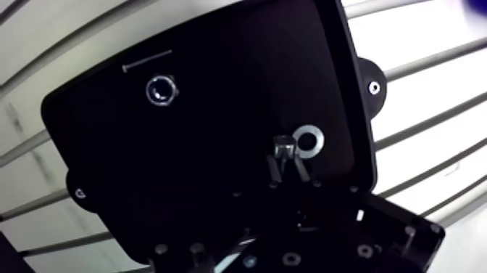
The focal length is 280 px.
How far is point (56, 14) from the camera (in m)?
0.145
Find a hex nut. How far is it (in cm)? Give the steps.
Pixel: (161, 91)
Opposite edges: (154, 76), (168, 105)
Size in pixels = √((168 - 154)² + (105 - 76)²) = 32 px
Real size ≈ 1.9 cm
Depth = focal length · real size / size in pixels = 280 · 1.9 / 32 = 16.6 cm
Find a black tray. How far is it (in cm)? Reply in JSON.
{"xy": [217, 170], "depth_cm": 18.0}
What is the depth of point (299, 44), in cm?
15.3
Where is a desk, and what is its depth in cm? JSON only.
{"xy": [420, 37], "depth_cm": 15.9}
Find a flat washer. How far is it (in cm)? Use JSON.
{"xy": [311, 141], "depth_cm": 17.7}
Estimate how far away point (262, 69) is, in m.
0.158
